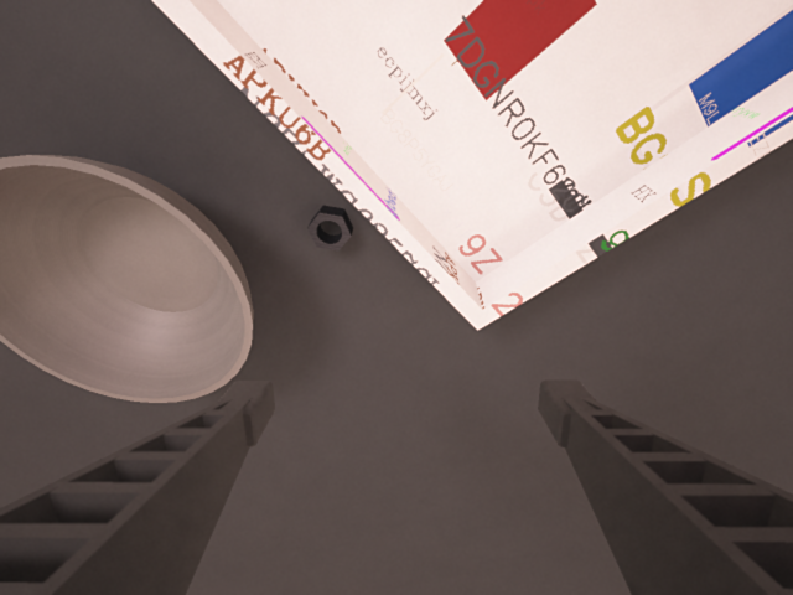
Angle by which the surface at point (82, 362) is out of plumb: 21 deg
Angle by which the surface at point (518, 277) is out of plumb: 0 deg
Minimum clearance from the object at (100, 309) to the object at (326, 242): 30 mm
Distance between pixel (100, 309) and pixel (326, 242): 116 mm
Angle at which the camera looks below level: 55 deg
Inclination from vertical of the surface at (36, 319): 25 deg
